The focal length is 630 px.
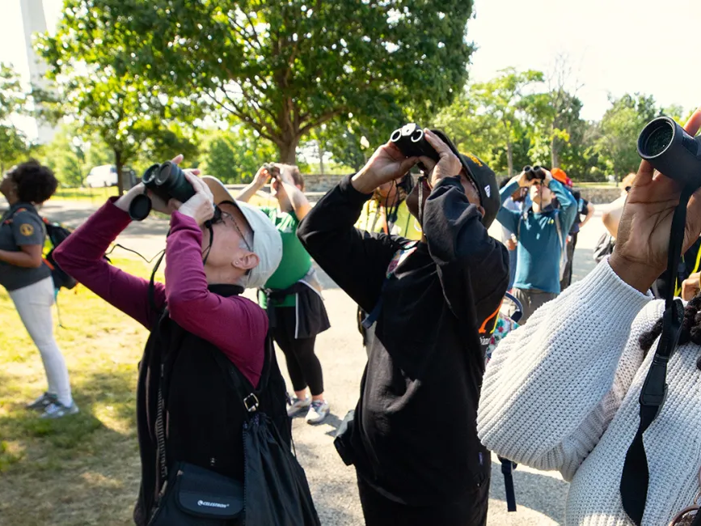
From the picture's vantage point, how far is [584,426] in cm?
129

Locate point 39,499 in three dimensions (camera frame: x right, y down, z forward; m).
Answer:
(-1.79, 1.40, 4.12)

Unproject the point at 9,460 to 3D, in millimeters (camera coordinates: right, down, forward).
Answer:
(-2186, 1301, 4640)

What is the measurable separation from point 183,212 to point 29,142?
121 feet

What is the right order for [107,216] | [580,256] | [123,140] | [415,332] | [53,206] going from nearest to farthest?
[415,332] → [107,216] → [580,256] → [123,140] → [53,206]

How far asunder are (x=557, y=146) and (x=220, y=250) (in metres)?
42.3

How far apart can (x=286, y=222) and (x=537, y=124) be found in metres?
36.7

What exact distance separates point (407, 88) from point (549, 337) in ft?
41.2

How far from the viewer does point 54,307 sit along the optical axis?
357 inches

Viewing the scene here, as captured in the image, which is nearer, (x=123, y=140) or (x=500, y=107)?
(x=123, y=140)

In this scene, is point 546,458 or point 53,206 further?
point 53,206

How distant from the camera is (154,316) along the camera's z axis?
2.81m

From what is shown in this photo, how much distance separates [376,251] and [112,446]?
118 inches

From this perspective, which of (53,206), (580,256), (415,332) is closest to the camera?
(415,332)

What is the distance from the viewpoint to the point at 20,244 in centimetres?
516

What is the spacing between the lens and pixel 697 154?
1.18 m

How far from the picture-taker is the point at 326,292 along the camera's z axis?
9586mm

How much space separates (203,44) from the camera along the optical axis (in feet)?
44.3

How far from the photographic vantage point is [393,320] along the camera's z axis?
2417 millimetres

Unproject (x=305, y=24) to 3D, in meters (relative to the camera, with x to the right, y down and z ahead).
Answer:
(-0.82, -4.71, 12.81)

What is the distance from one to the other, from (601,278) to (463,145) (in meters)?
38.1

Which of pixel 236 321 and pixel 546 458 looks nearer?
pixel 546 458

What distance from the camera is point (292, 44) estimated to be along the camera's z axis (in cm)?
1364
